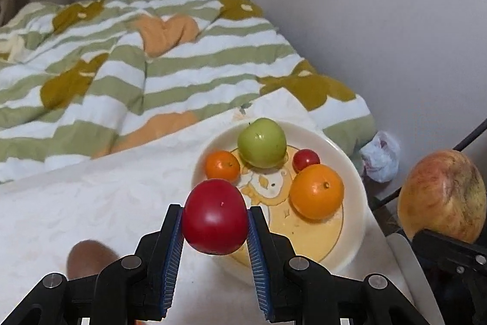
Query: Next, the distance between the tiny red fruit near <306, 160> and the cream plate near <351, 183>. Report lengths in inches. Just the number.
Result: 2.5
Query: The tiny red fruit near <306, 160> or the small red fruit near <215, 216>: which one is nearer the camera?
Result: small red fruit
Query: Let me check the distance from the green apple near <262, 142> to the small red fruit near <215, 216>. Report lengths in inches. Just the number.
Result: 7.3
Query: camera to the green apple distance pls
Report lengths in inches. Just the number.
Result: 11.0
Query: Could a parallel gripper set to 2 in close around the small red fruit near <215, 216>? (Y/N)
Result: Y
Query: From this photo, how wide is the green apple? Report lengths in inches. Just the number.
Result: 2.2
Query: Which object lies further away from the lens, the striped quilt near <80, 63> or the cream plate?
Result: striped quilt
